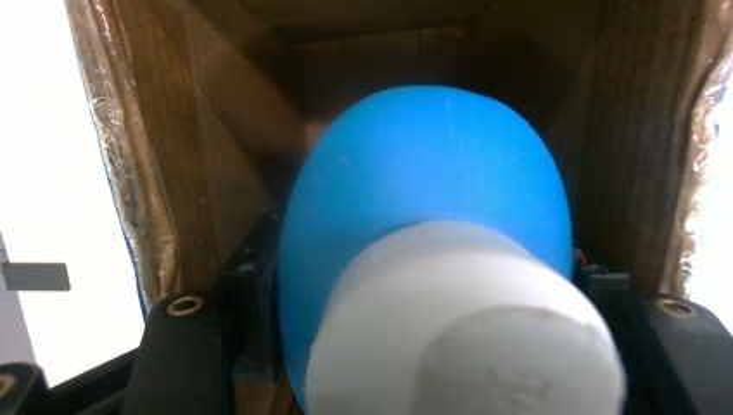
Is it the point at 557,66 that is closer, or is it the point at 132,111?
the point at 132,111

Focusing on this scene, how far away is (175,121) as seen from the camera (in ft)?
0.247

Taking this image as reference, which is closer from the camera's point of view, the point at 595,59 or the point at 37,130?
the point at 595,59

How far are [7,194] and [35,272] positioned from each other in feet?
0.186

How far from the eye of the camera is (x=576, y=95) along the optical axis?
3.31 inches

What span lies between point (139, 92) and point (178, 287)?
3.5 cm

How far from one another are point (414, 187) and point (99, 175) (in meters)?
0.256

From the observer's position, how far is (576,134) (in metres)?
0.084

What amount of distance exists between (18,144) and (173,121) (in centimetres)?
25.3

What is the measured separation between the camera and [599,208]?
78 millimetres

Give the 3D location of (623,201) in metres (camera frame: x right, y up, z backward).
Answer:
(0.048, 0.001, -0.070)

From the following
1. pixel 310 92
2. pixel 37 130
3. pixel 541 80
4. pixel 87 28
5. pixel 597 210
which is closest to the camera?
pixel 87 28

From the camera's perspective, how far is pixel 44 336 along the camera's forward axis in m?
0.277

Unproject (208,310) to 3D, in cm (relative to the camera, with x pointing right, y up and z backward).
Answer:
(-2.8, -1.8, -6.6)

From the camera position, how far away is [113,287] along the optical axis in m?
0.266

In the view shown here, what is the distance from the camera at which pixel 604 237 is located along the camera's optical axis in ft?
0.252

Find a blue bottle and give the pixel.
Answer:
(427, 234)

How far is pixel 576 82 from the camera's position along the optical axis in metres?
0.085
